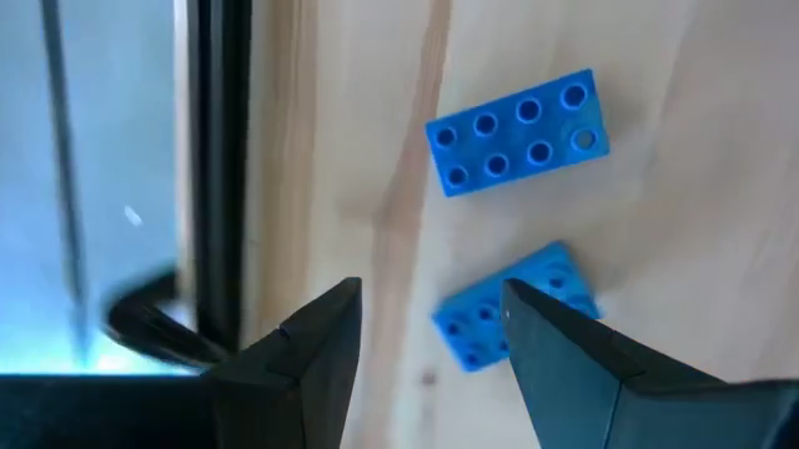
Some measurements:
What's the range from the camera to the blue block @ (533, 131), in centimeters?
Measured from the camera, the blue block @ (533, 131) is 15.2 cm away.
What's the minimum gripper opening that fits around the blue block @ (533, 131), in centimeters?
From the image, the width of the blue block @ (533, 131) is estimated at 3.1 cm.
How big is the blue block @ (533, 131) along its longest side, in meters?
At full length, the blue block @ (533, 131) measures close to 0.062 m.
